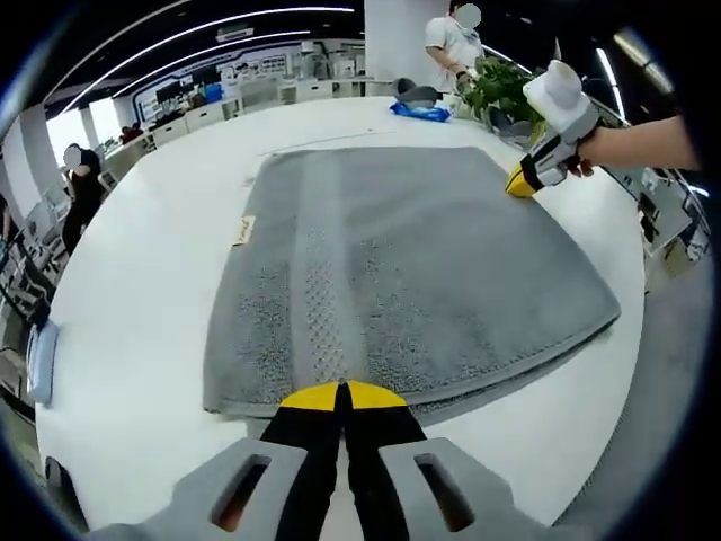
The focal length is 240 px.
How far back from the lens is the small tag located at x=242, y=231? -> 21.0 centimeters
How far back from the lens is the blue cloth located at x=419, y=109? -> 54.3 centimeters
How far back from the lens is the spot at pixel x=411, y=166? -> 28.2 centimeters
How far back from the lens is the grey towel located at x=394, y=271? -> 16.9 centimeters
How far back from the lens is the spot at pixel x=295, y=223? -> 20.6 centimeters
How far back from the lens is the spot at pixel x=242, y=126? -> 55.8 centimeters
